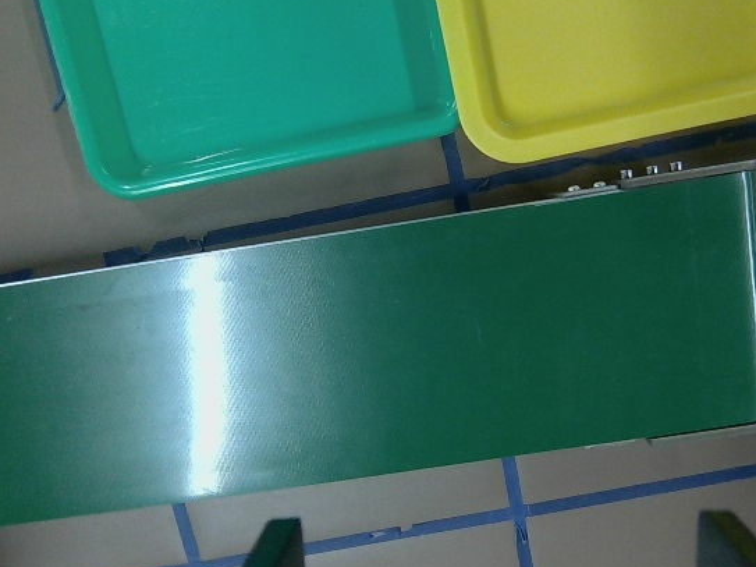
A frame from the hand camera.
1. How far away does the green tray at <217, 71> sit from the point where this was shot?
42.4 cm
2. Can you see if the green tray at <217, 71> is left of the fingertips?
yes
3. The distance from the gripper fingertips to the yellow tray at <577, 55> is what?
34.4 cm
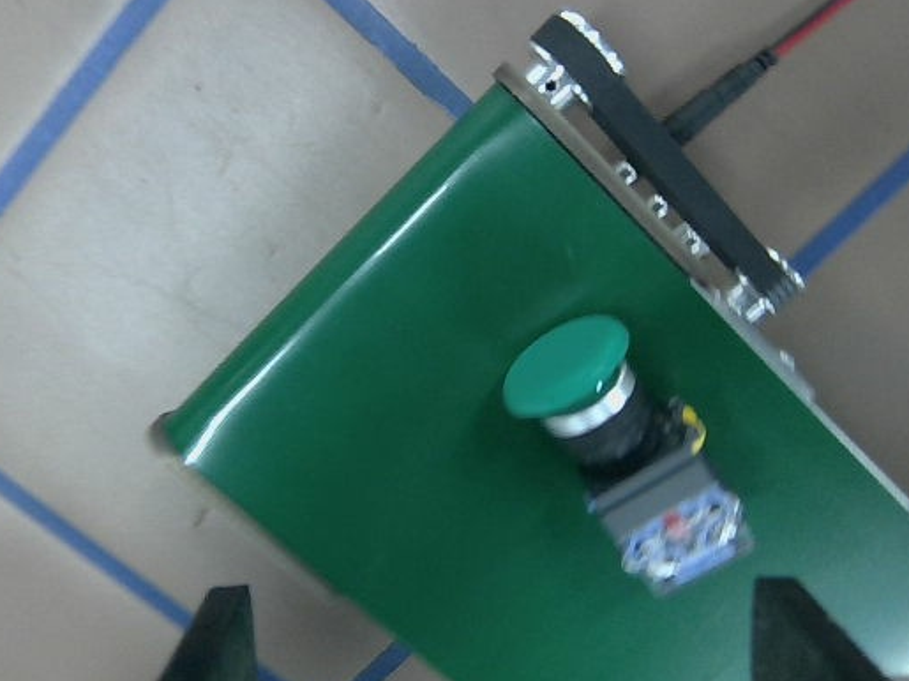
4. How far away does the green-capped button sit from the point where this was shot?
23.5 cm
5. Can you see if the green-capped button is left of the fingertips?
no
